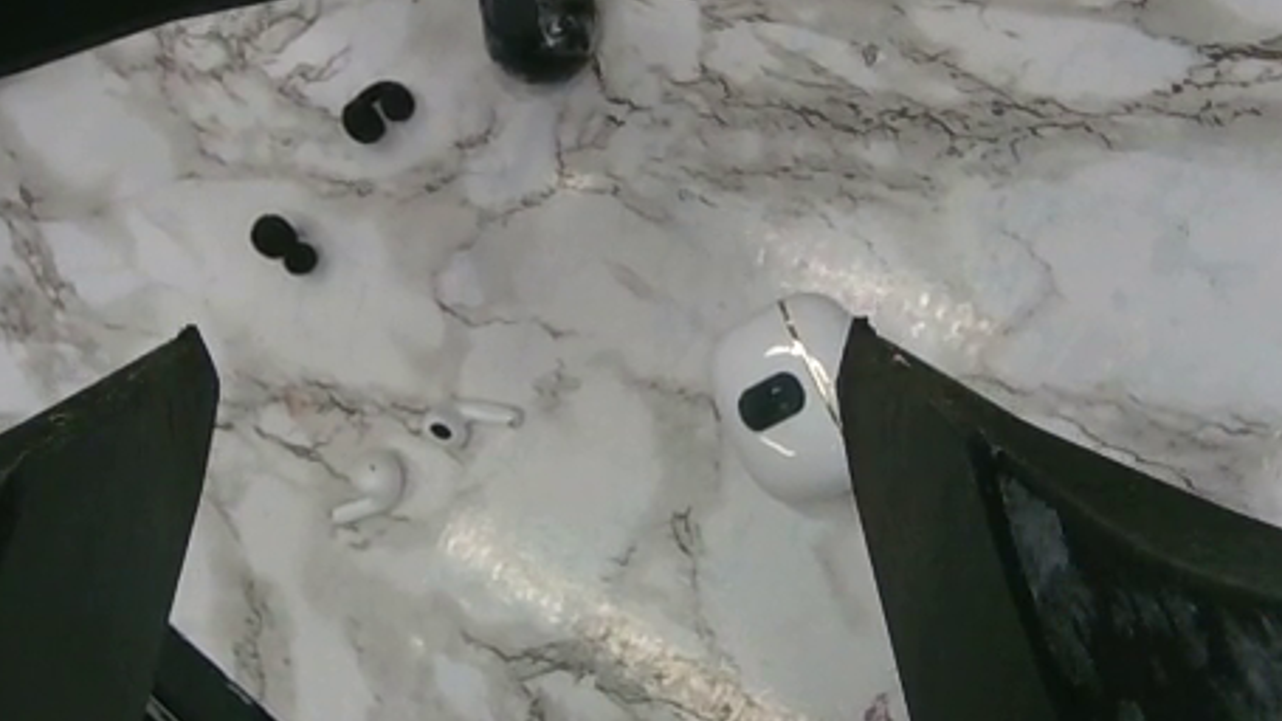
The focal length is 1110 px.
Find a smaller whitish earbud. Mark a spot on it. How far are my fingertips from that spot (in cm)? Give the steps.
Where the fingertips would meet: pixel (523, 361), depth ~ 14.9 cm
Smaller whitish earbud: pixel (381, 474), depth ~ 36.3 cm
Ahead = object depth - fingertip depth = 36.3 - 14.9 = 21.4 cm
Right of the fingertips ~ -5.5 cm
Down from the fingertips ~ 6.6 cm
Straight-line distance = sqrt(ahead**2 + right**2 + down**2) = sqrt(21.4**2 + (-5.5)**2 + 6.6**2) = 23.1 cm
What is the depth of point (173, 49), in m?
0.47
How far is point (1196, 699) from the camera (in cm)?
6.5
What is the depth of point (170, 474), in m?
0.13
